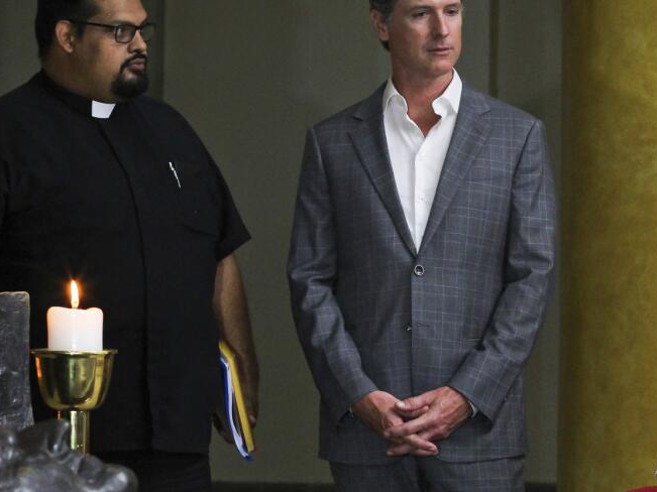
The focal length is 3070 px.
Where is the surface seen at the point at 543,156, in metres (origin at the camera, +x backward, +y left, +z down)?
(-7.20, -0.50, -0.21)

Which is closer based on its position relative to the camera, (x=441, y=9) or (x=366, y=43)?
(x=441, y=9)

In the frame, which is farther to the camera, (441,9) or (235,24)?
(235,24)

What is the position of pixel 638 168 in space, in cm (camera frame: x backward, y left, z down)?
(-1049, -106, -26)

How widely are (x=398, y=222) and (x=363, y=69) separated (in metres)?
10.5

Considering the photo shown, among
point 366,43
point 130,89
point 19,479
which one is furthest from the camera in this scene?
point 366,43

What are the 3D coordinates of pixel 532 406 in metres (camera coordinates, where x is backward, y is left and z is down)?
(-17.83, -1.18, 0.93)

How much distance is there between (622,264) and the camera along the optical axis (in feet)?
34.7

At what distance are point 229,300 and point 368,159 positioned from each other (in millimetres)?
543

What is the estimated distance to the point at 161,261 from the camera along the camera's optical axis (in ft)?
22.4

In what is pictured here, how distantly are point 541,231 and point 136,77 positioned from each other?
99cm

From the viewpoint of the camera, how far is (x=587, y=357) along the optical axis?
35.4 feet

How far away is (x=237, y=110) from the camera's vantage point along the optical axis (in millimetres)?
17744

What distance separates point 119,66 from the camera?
22.2 feet

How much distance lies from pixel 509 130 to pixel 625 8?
3.43m

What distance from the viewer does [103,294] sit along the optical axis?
6709 millimetres

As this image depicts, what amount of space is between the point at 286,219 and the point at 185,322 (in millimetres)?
10802

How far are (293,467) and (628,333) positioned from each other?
7.50m

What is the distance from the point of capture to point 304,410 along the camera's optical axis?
1790cm

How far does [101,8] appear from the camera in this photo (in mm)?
6717

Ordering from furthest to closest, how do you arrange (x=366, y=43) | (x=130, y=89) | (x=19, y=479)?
(x=366, y=43) → (x=130, y=89) → (x=19, y=479)

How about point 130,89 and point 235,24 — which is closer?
point 130,89

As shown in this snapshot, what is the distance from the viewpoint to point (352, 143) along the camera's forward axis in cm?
728
